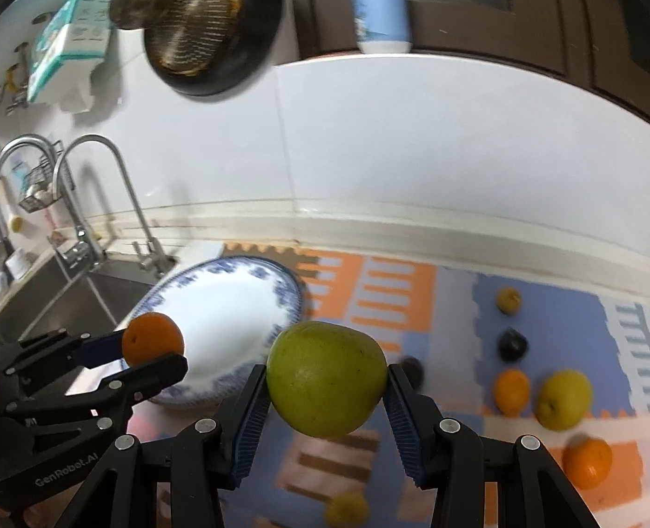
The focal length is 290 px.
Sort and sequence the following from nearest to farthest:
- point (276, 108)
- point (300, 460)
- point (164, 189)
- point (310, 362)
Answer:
point (310, 362) → point (300, 460) → point (276, 108) → point (164, 189)

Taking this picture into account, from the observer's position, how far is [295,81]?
28.8cm

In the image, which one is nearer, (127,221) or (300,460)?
(300,460)

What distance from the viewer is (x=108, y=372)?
0.784ft

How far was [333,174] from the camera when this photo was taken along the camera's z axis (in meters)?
0.349

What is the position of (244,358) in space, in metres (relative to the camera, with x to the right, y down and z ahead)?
(-0.072, 0.083, 0.238)

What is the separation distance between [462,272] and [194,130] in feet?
1.353

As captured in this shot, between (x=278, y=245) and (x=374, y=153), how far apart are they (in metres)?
0.177

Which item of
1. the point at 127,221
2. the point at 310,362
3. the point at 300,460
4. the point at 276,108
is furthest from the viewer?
the point at 127,221

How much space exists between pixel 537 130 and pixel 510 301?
193 millimetres

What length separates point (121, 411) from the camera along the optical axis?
0.292ft

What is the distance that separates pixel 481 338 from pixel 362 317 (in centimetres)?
11.9

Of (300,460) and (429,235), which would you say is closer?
(300,460)

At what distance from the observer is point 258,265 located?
0.350 m

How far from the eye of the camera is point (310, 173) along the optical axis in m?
0.356

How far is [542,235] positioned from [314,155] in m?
0.303

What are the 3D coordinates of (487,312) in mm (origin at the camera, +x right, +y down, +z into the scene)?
(167, 47, 258)

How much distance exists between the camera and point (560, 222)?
26.8 cm

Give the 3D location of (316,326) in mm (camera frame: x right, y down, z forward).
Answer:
(-3, 23, 104)

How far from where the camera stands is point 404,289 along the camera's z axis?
30.1 centimetres

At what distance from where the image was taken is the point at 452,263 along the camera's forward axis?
1.089ft

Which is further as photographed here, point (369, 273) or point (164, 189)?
point (164, 189)

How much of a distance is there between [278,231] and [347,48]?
281 millimetres
